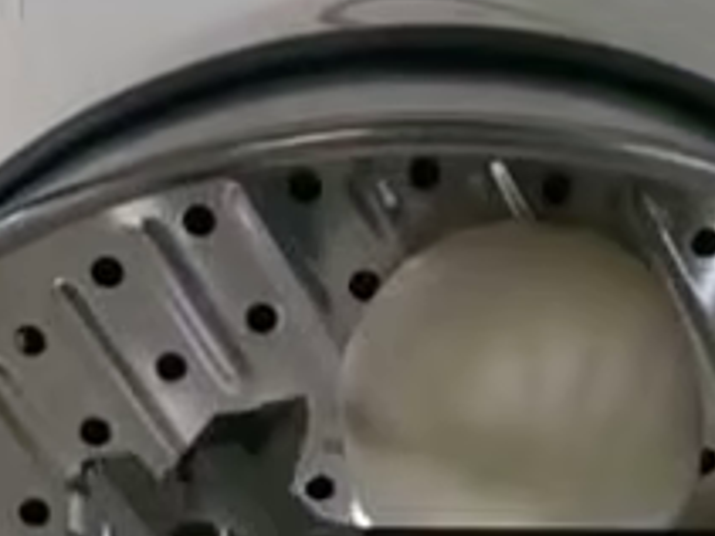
What distance is the surface at <543, 252> from the camera at in centimetres?
=> That's 23.9 cm.
What distance is the surface at <296, 52> from the camera at in centimetres?
=> That's 22.0 cm.
What distance is the surface at <18, 357> from the camera at in centimetres?
=> That's 24.8 cm.
What distance is the surface at <66, 150> from the camera at in centimetres?
=> That's 21.5 cm.
What distance is the surface at <709, 300> from the camera at in centimetres?
=> That's 23.8 cm.
What distance is the surface at <116, 347> from the camera at in centimetres?
=> That's 24.7 cm.
How far away from the viewer does the surface at <489, 134> sit in centimetres?
=> Its depth is about 15.8 cm.
How far are the surface at <709, 300> and the surface at <116, 347> from each other in centimetres?
=> Around 12.7 cm, point to point.
